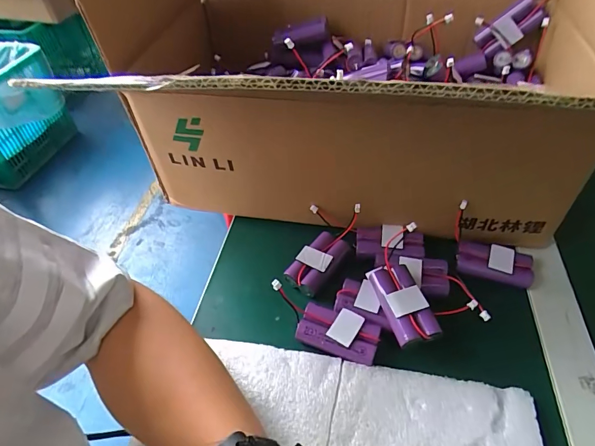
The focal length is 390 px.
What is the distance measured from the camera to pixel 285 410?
28.4cm

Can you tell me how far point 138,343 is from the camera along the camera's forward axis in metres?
0.258

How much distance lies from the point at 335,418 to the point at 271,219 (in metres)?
0.214

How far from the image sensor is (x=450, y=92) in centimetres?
19.7

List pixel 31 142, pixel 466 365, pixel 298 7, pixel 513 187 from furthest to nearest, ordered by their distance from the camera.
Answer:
pixel 31 142 > pixel 298 7 > pixel 513 187 > pixel 466 365

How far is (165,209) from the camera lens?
4.780ft

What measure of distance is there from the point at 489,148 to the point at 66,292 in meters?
0.327

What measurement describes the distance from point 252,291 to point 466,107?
238mm

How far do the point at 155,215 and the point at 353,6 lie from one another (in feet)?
3.753

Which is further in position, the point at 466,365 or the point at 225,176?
the point at 225,176

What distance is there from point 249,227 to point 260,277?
7.5 cm

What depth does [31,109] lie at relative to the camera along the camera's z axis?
1.539 meters

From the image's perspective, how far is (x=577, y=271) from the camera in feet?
1.773

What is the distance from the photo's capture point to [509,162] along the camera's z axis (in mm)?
327

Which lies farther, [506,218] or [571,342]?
[506,218]

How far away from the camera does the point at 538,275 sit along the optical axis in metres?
0.374

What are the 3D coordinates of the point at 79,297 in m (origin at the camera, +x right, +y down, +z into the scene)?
(-0.136, 0.047, 0.242)

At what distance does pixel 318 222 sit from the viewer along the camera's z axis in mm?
412

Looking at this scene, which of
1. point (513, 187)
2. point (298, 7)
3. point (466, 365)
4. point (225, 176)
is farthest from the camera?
point (298, 7)

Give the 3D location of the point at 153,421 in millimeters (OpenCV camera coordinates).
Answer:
(-88, 122, 238)

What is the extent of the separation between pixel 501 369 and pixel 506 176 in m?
0.160

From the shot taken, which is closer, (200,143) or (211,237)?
(200,143)

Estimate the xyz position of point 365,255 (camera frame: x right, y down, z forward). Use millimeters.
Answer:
(66, 32, 379)
